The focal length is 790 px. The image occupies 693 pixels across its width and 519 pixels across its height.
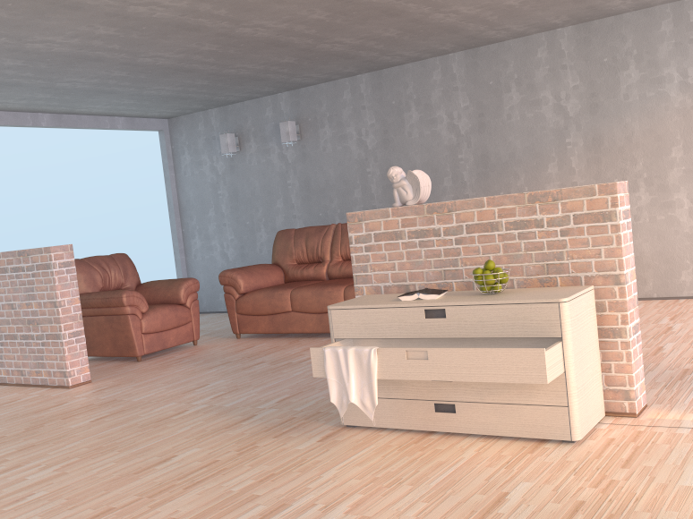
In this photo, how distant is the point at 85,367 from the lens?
589cm

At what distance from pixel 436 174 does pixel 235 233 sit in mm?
2734

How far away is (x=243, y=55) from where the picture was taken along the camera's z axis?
6.68m

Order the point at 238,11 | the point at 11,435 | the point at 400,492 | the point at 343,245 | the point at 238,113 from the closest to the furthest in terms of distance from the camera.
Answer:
the point at 400,492 → the point at 11,435 → the point at 238,11 → the point at 343,245 → the point at 238,113

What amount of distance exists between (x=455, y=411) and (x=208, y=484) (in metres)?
1.15

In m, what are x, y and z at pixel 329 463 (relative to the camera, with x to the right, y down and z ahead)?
(-0.08, 0.88, 3.38)

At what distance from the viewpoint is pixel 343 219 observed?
865 centimetres

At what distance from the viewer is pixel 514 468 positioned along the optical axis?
3.10 metres

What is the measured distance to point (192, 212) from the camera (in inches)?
387

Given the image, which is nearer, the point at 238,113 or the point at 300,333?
the point at 300,333

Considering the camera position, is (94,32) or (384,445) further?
(94,32)

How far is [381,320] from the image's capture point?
3729 mm

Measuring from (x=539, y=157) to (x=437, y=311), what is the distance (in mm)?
4239

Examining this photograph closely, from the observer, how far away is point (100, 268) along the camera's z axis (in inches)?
282

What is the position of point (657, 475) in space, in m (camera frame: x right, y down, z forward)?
(1.11, 0.77, 2.88)

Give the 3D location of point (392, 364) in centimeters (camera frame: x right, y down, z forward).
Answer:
(20, 46, 348)

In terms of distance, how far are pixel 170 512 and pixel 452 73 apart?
5.81 metres

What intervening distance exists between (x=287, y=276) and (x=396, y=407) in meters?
4.09

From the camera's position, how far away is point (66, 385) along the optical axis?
5769 millimetres

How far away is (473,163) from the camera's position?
25.6 feet

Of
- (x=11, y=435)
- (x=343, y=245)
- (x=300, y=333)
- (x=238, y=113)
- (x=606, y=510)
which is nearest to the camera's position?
(x=606, y=510)

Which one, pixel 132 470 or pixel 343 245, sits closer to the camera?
pixel 132 470

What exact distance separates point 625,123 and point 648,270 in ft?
4.23
